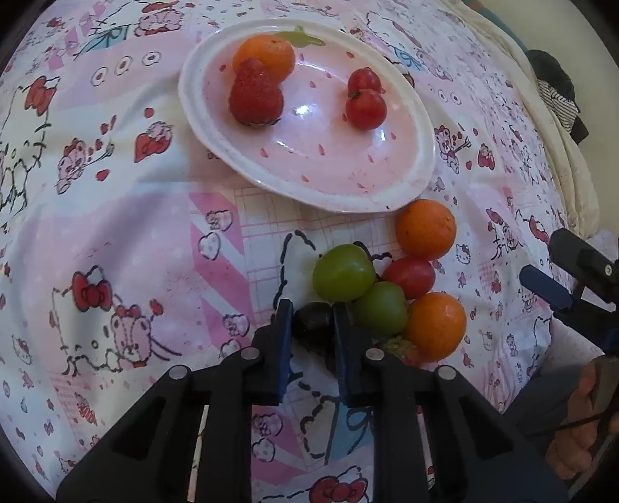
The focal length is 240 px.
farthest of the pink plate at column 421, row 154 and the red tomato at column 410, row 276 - the pink plate
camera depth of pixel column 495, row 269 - 18 centimeters
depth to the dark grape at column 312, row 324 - 11 centimeters
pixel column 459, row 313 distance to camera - 12 centimeters
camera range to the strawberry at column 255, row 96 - 12 centimeters
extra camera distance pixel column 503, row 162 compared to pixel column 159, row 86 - 11 centimeters
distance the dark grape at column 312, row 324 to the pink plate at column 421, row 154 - 15 centimeters
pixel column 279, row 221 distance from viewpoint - 13 centimeters
